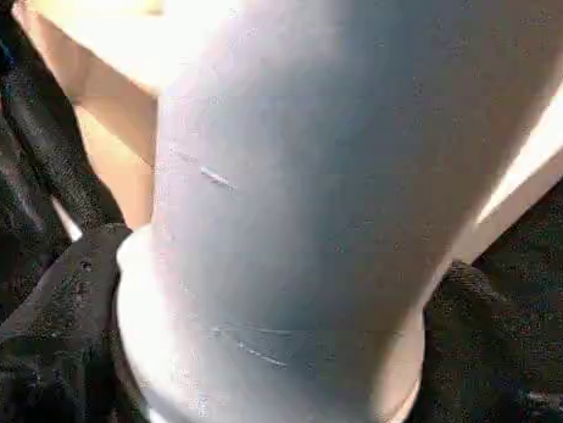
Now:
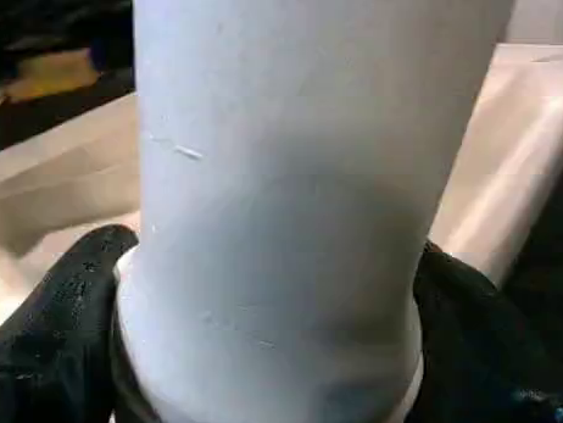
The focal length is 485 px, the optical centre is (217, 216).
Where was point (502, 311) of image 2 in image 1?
on the gripper
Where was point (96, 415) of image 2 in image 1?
on the gripper
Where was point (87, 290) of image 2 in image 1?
on the gripper
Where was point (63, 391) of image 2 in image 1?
on the gripper
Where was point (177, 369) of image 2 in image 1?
moved
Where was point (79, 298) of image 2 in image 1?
on the gripper
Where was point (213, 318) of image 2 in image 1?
moved
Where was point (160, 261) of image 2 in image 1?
on the gripper
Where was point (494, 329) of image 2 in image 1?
on the gripper
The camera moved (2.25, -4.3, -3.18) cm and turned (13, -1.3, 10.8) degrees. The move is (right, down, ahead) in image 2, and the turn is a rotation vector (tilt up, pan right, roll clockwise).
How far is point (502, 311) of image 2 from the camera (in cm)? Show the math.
Same point in image 1: it moves with the camera, so can't triangulate
Depth ≈ 6.8 cm
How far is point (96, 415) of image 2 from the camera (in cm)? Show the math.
Same point in image 1: it moves with the camera, so can't triangulate
Depth ≈ 6.9 cm
